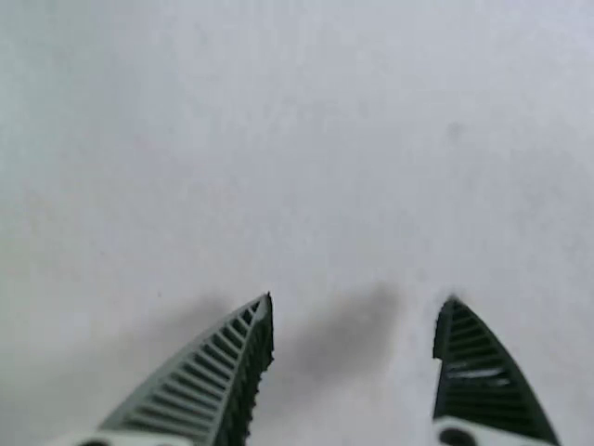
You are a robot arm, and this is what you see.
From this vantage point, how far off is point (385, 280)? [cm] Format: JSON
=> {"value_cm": 14.2}
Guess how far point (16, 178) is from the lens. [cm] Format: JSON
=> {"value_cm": 13.6}
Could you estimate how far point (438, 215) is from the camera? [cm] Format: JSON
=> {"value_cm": 14.3}
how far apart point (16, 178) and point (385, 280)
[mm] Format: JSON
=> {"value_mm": 126}
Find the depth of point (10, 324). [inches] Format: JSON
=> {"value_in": 5.3}
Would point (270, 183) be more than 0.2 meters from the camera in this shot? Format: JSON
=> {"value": false}
